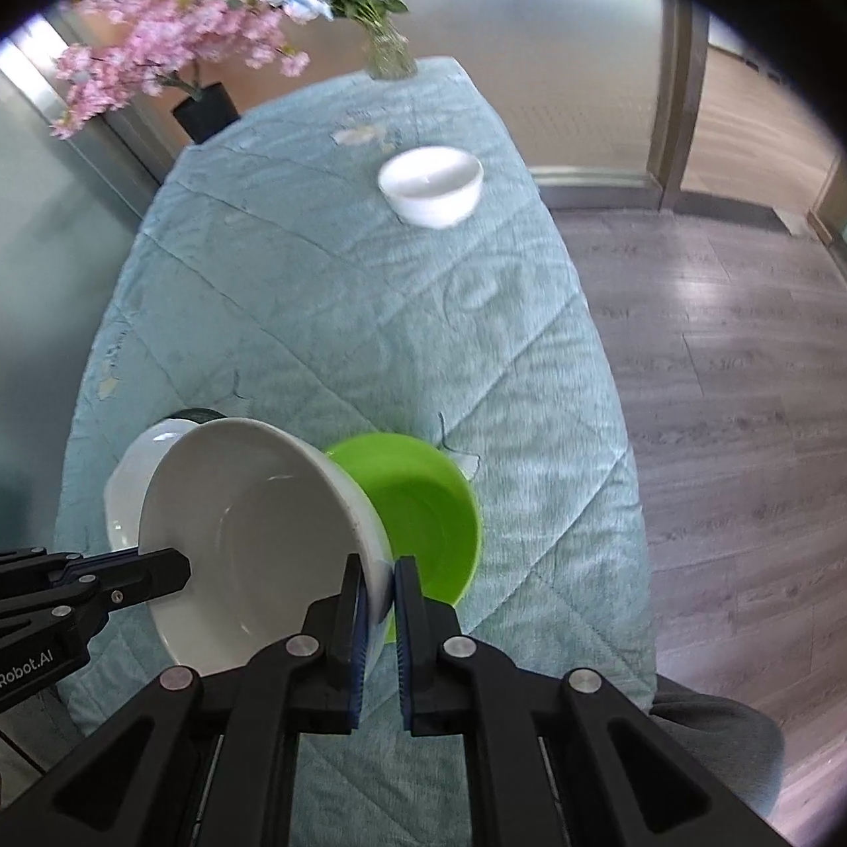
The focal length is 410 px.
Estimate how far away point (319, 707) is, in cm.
6.2
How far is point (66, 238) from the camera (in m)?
0.637
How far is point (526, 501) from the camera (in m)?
0.248
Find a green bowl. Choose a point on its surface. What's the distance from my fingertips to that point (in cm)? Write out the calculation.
Where the fingertips would meet: pixel (383, 569), depth ~ 12.9 cm
Green bowl: pixel (427, 506), depth ~ 25.4 cm
Forward = object depth - fingertip depth = 25.4 - 12.9 = 12.5 cm
Right of the fingertips ~ 2.8 cm
Down from the fingertips ~ -0.6 cm
Total distance = sqrt(forward**2 + right**2 + down**2) = sqrt(12.5**2 + 2.8**2 + (-0.6)**2) = 12.8 cm
